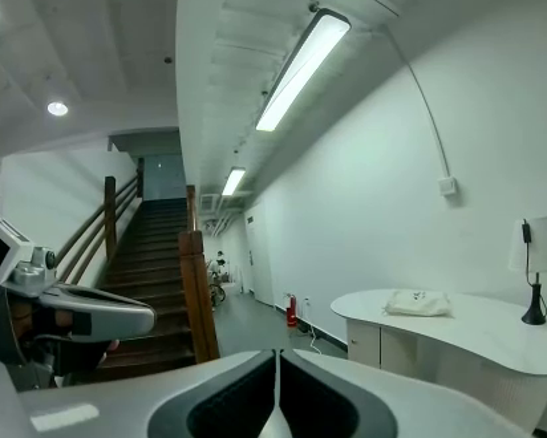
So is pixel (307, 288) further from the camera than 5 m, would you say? No.
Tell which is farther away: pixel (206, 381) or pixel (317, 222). Of pixel (206, 381) and pixel (317, 222), the one farther from the camera is pixel (317, 222).
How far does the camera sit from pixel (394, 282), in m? Pixel (394, 282) appears at a camera distance of 1.2 m.
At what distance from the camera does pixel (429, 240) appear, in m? Pixel (429, 240) sits 1.0 m from the camera.
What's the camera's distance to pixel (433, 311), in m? Along the camera's viewing axis, pixel (433, 311) is 0.6 m out.
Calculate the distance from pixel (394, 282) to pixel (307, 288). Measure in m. The straight-line distance between pixel (394, 282) and pixel (307, 288) is 1.3 m.
